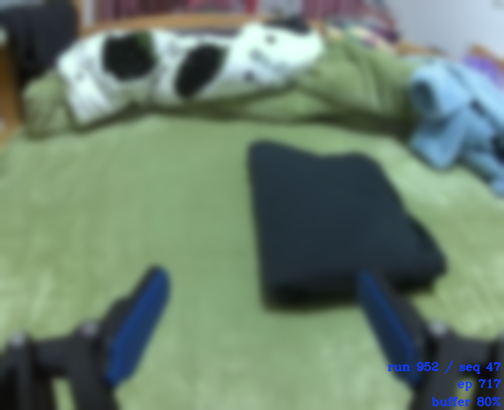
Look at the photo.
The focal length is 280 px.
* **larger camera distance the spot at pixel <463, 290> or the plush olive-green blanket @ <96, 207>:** the plush olive-green blanket @ <96, 207>
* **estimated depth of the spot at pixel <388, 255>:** 32.9 centimeters
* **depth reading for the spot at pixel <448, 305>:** 32.9 centimeters
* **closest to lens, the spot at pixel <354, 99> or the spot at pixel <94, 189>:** the spot at pixel <94, 189>
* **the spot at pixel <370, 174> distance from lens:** 46.8 centimeters
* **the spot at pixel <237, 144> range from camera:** 64.0 centimeters
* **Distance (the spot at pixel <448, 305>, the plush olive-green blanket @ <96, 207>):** 60.4 centimeters
